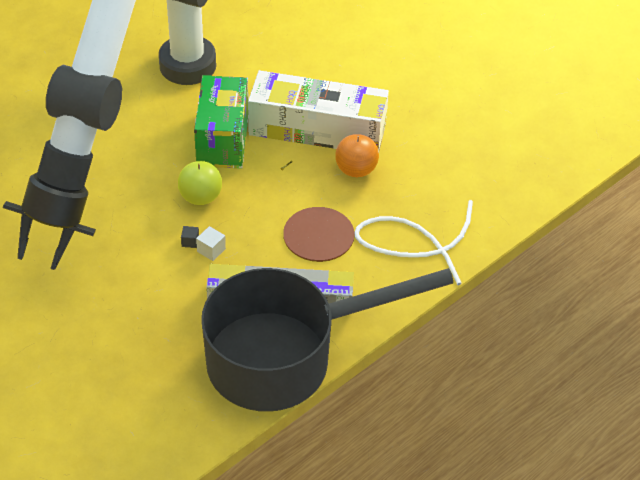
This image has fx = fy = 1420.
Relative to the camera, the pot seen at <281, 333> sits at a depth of 1.95 metres.
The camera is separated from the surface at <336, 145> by 2.19 metres.
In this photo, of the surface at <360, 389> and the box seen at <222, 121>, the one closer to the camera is the box seen at <222, 121>.
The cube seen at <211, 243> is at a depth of 2.02 metres.
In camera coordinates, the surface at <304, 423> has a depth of 2.92 metres.
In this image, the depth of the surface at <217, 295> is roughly 1.89 metres.
